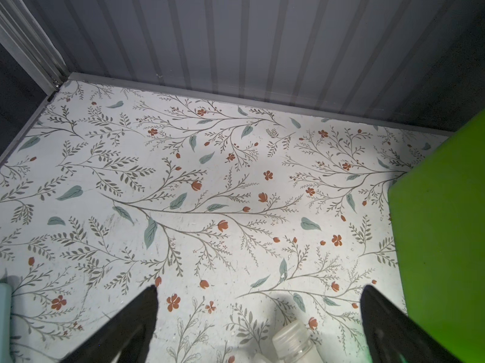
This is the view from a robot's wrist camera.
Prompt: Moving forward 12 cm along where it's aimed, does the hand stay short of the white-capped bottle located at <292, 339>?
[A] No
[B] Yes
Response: [A] No

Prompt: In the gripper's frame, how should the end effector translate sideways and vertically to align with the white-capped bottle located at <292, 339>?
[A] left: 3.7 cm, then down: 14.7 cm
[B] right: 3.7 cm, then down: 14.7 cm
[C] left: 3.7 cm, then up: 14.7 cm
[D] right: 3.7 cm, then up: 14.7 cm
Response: [B] right: 3.7 cm, then down: 14.7 cm

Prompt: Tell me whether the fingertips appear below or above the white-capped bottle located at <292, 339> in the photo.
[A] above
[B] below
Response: [A] above

